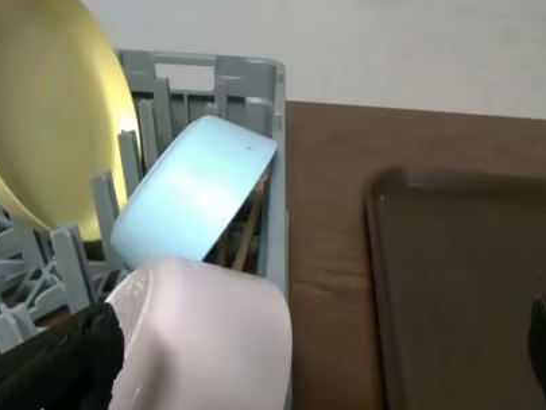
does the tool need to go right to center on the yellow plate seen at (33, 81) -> No
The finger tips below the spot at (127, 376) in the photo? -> No
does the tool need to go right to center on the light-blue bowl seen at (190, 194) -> No
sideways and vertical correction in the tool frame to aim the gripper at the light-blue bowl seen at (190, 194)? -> Left 6.5 centimeters and down 3.9 centimeters
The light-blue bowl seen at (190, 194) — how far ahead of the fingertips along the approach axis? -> 12.4 centimeters
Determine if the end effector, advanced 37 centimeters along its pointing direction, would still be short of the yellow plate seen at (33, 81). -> No
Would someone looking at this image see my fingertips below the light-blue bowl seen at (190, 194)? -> Yes
